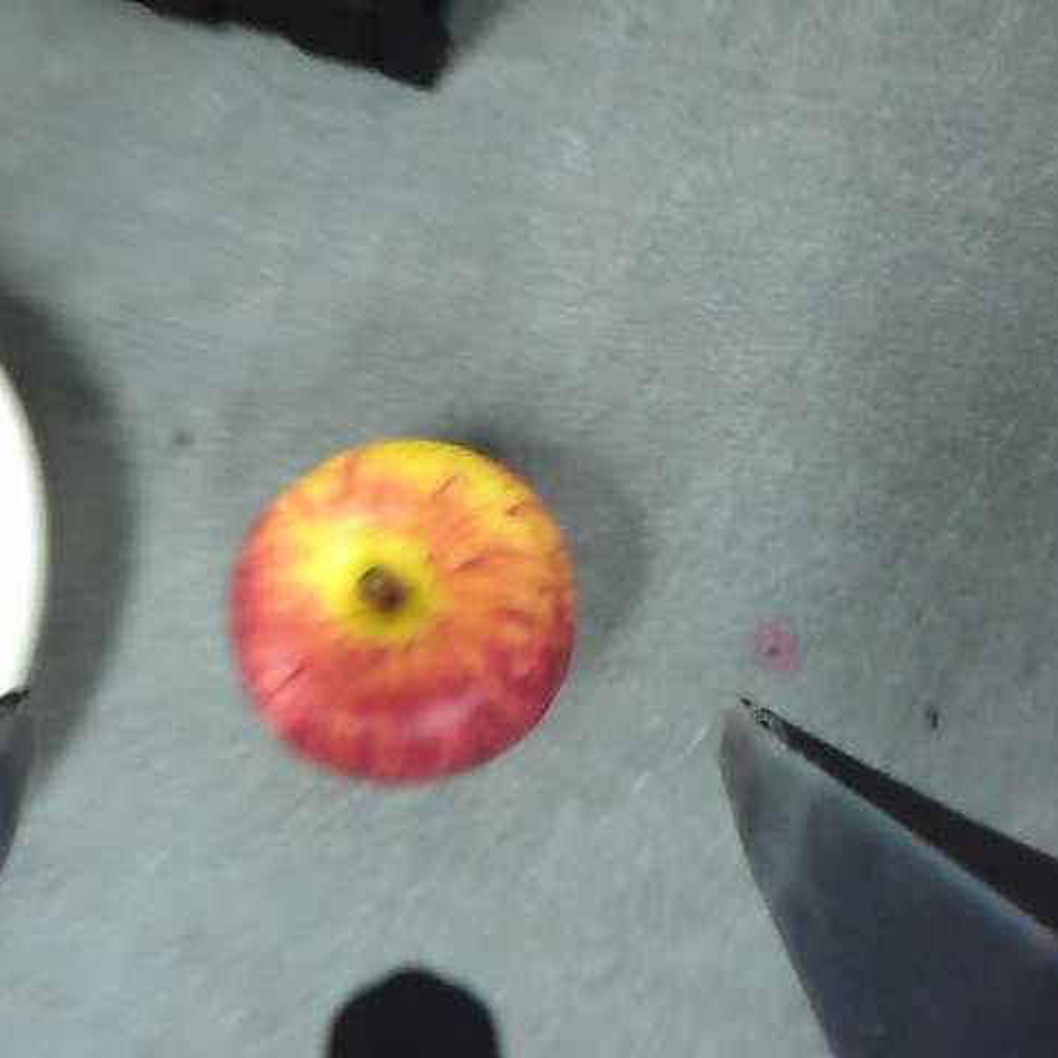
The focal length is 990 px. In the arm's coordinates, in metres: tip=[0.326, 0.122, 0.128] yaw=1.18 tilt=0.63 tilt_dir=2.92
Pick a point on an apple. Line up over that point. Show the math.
Apple: pixel (400, 583)
Spot straight below the gripper: (431, 735)
Offset right in the image ≈ -0.006 m
Offset up in the image ≈ 0.029 m
Image right, in the arm's axes = (cos(yaw), sin(yaw)) = (cos(1.18), sin(1.18)) = (0.381, 0.925)
Image up, in the arm's axes = (-sin(yaw), cos(yaw)) = (-0.925, 0.381)
Move = offset right · image right + offset up · image up = -0.006 · (0.381, 0.925) + 0.029 · (-0.925, 0.381) = (-0.029, 0.005) m
New position = tip + move = (0.326, 0.122) + (-0.029, 0.005) = (0.297, 0.127) m
Distance to move = √((-0.029)² + 0.005²) = 0.029 m
Lined up before the move (within 0.02 m)? 0.029 ≥ 0.02, so no
